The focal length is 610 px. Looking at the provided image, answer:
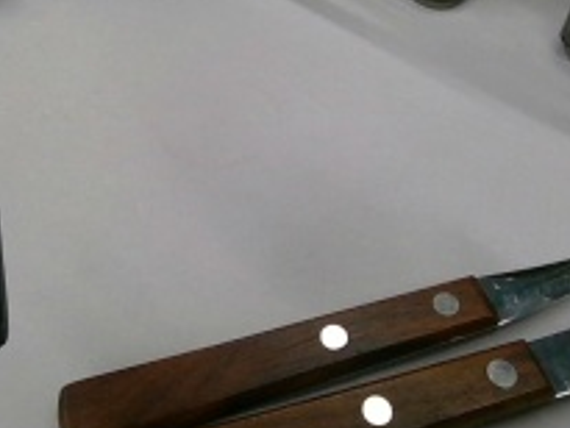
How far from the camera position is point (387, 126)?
0.612 feet

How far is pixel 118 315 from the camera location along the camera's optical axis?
0.149 metres

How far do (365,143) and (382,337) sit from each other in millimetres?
67

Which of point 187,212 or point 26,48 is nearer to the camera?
point 187,212

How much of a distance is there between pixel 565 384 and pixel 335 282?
0.176 feet

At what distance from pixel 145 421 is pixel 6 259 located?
6.7 centimetres

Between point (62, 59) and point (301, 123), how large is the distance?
9.5 cm

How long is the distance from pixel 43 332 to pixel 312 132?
96 millimetres

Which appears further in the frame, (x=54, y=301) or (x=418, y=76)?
(x=418, y=76)

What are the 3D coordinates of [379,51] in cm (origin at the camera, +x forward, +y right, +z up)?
(20.9, 3.2, 5.6)

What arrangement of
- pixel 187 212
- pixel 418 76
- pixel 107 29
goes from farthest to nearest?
1. pixel 107 29
2. pixel 418 76
3. pixel 187 212

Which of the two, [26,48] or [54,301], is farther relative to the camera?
[26,48]

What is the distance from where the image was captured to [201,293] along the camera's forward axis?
0.153m

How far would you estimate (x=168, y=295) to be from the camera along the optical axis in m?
0.152

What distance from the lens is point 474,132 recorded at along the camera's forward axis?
18.4cm

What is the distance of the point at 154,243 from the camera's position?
0.162 metres

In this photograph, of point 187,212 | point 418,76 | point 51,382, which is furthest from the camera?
point 418,76

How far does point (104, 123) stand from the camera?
19.1cm

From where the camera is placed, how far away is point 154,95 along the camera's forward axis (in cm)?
19.9

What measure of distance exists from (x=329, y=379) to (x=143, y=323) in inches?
1.85

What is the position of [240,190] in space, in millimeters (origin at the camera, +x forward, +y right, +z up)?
(173, -13, 7)

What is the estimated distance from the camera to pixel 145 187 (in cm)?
17.4

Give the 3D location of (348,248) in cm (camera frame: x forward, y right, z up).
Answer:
(16.0, 1.6, -0.9)
